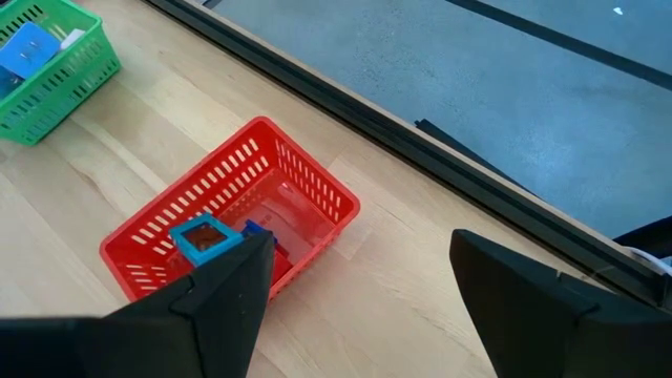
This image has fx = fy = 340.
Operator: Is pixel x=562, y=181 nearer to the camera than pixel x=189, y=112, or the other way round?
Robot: pixel x=189, y=112
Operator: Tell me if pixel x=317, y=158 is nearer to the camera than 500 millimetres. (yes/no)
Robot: yes
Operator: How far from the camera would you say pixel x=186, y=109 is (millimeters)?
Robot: around 350 millimetres
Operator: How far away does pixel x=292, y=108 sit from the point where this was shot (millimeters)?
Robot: around 338 millimetres
